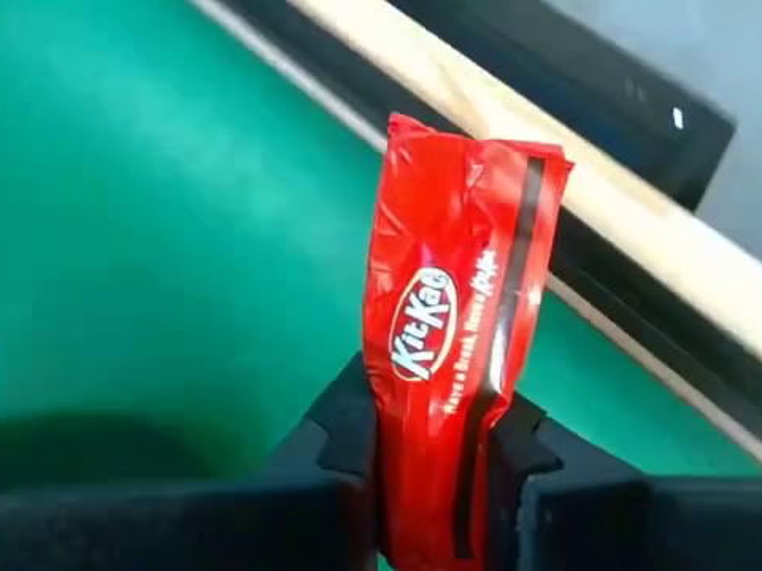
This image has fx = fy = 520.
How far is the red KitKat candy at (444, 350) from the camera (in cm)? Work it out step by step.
Real size: about 2.4 cm
Endpoints: (362, 334), (523, 367)
Apparent size = sqrt((523 - 362)^2 + (367 - 334)^2) = 164 px
Distance from the camera = focal length * real size / apparent size = 520 * 2.4 / 164 = 7.6 cm
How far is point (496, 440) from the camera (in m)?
0.069
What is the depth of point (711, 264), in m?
0.166
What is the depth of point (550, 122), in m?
0.187
